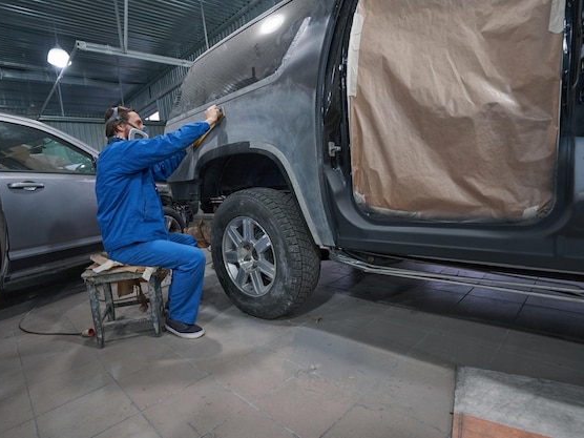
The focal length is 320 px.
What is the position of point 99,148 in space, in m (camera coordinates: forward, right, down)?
(10.63, -6.50, -2.37)

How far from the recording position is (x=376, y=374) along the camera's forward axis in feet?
5.42

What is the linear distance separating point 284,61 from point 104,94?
12.6 m

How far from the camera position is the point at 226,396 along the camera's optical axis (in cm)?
153

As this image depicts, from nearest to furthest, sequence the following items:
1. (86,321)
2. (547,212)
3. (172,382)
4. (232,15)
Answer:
1. (547,212)
2. (172,382)
3. (86,321)
4. (232,15)

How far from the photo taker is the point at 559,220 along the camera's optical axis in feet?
4.02

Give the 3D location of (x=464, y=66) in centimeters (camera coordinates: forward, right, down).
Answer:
(134, 71, -63)

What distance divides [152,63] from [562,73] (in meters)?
10.7

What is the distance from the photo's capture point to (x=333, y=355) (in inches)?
72.7

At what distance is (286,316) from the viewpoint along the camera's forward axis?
7.67 ft

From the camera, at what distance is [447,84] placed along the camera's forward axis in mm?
1388

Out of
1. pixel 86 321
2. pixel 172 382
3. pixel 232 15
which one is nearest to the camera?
pixel 172 382

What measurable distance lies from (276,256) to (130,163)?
1.12m

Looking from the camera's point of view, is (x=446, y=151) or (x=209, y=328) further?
(x=209, y=328)

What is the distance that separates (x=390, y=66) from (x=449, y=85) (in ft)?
0.95

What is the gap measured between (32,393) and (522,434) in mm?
2277

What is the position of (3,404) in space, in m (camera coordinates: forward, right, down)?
(1.59, -1.47, 0.95)

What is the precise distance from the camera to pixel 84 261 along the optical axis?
3220 millimetres

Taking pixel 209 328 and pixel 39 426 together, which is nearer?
pixel 39 426

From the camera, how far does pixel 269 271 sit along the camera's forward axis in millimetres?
2160

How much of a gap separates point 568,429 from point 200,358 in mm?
1708

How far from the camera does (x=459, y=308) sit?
7.78 ft

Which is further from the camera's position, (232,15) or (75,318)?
(232,15)
